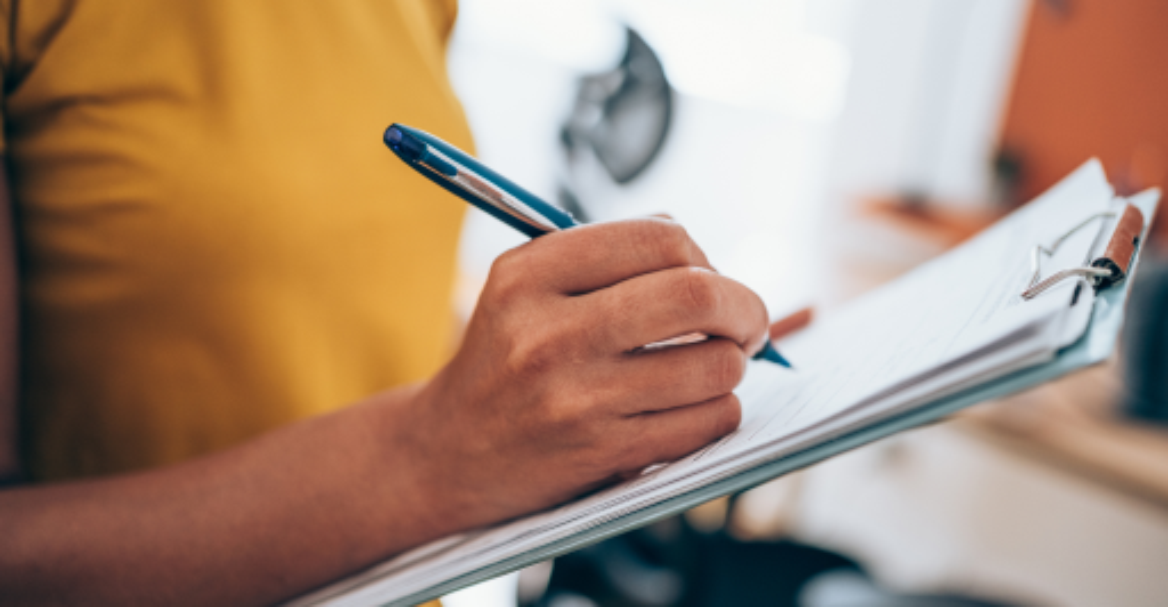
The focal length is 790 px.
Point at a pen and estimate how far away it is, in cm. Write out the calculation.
Pixel: (503, 197)
Edges: (388, 128), (790, 366)
Apparent span = √((790 - 388)² + (366 - 128)²) = 467 px
Actual span ≈ 13.4 cm
Distance from the camera = focal length · actual span / apparent span = 790 · 13.4 / 467 = 22.7 cm
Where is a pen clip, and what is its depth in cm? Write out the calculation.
Pixel: (487, 190)
Edges: (427, 156), (557, 229)
Apparent span = √((557 - 427)² + (229 - 156)²) = 149 px
Actual span ≈ 4.3 cm
Distance from the camera = focal length · actual span / apparent span = 790 · 4.3 / 149 = 22.8 cm
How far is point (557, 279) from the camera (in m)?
0.222
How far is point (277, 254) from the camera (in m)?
0.320
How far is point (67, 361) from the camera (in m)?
0.316
